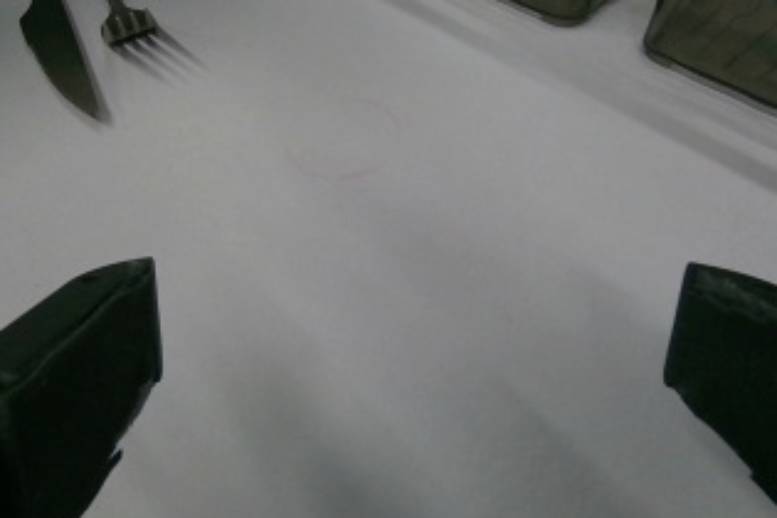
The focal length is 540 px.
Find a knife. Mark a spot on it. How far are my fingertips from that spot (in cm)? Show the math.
Where the fingertips would meet: at (399, 268), depth ≈ 11.2 cm
Knife: at (48, 25), depth ≈ 24.7 cm
Ahead = object depth − fingertip depth = 24.7 − 11.2 = 13.5 cm
Right of the fingertips ≈ -15.2 cm
Down from the fingertips ≈ -10.4 cm
Distance = √(ahead² + right² + down²) = √(13.5² + (-15.2)² + (-10.4)²) = 22.8 cm
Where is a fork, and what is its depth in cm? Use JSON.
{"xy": [129, 23], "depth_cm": 23.8}
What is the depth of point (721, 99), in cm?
17.5
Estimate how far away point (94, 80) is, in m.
0.22
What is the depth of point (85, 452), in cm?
6.9
